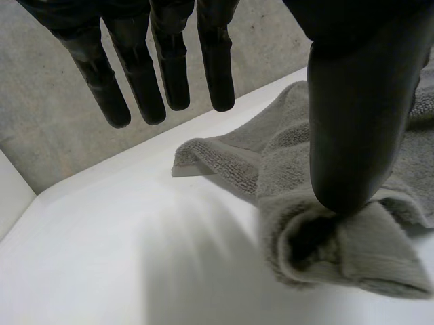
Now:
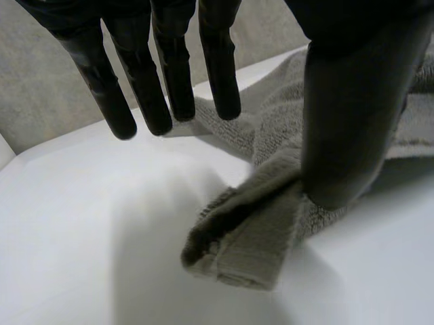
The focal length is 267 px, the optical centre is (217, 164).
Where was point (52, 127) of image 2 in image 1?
[68, 166]
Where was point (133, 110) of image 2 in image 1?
[143, 143]
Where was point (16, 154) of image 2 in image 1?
[37, 194]
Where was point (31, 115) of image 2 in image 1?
[49, 156]
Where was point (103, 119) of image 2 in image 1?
[115, 154]
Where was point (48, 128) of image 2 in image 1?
[65, 167]
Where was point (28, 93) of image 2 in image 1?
[45, 136]
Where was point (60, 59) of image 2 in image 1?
[73, 103]
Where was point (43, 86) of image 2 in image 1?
[58, 129]
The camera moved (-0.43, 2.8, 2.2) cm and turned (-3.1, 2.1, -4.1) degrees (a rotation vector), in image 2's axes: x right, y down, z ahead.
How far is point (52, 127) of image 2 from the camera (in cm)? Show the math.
Same point in image 1: (68, 166)
Lens distortion: small
With the camera's turn undone = (68, 166) rotated by (3.1, -2.1, 4.1) degrees = (55, 140)
Shift in y = 140 - 127 = 13 px
Pixels from centre = 140 - 164 = -24 px
Depth = (focal length · move down - pixels from centre · move ahead) / shift = (267 · 2.8 - (-24) · 2.2) / 13 = (747.6 - (-52.8)) / 13 = 800.4 / 13 = 61.6 cm
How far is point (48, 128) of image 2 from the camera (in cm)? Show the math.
Same point in image 1: (65, 167)
Lens distortion: small
With the camera's turn undone = (65, 167) rotated by (3.1, -2.1, 4.1) degrees = (52, 141)
Shift in y = 141 - 128 = 13 px
Pixels from centre = 141 - 164 = -23 px
Depth = (focal length · move down - pixels from centre · move ahead) / shift = (267 · 2.8 - (-23) · 2.2) / 13 = (747.6 - (-50.6)) / 13 = 798.2 / 13 = 61.4 cm
